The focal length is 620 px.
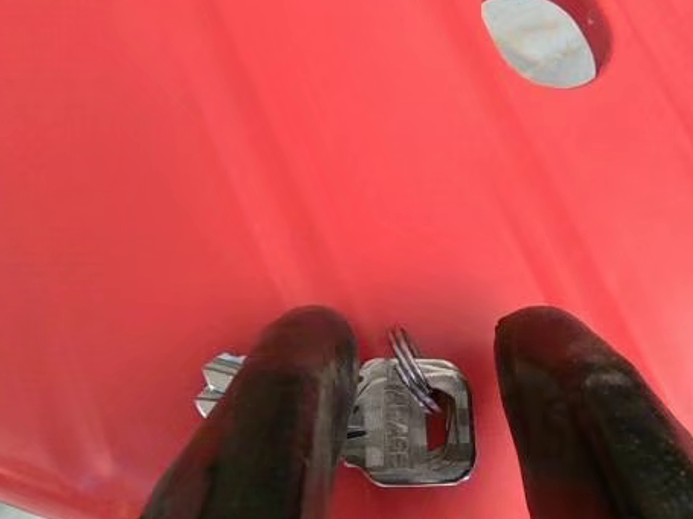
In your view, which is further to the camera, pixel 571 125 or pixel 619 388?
pixel 571 125

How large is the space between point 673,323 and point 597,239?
2.2 cm

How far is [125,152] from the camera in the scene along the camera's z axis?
0.12m

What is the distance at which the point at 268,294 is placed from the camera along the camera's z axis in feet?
0.36

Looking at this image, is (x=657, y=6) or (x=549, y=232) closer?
(x=549, y=232)

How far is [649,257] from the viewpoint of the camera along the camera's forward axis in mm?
121

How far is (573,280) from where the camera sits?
117 mm

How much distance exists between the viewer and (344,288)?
11.2 centimetres

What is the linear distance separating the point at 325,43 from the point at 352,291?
0.196ft

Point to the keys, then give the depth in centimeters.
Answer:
(404, 425), 9.7 centimeters

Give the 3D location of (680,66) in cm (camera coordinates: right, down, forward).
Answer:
(7.5, -4.4, 13.2)

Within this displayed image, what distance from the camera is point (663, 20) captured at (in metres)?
0.15

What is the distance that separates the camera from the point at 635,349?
111 millimetres

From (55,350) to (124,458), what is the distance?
22 mm

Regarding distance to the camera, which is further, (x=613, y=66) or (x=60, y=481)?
(x=613, y=66)

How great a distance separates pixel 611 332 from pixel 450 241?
36 millimetres

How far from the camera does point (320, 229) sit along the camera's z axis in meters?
0.12

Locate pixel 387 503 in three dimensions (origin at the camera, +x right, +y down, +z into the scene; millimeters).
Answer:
(7, 41, 100)
